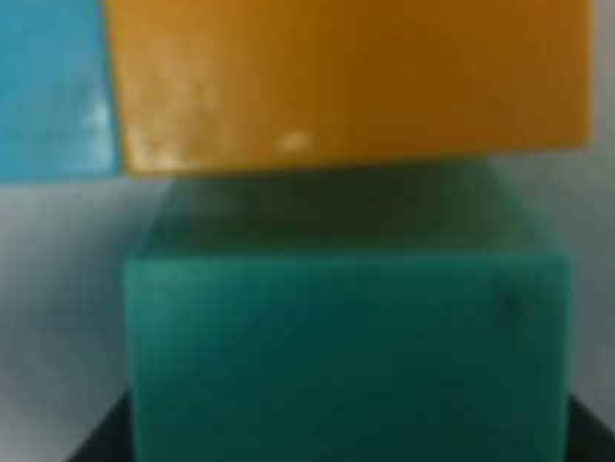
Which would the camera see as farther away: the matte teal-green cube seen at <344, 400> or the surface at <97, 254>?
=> surface at <97, 254>
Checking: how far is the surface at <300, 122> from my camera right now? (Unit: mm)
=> 83
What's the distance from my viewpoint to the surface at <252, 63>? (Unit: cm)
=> 8.2
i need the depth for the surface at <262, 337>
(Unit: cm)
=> 9.1
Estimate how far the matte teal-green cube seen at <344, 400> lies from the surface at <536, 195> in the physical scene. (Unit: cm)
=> 4.2
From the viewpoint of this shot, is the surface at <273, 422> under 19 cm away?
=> Yes.
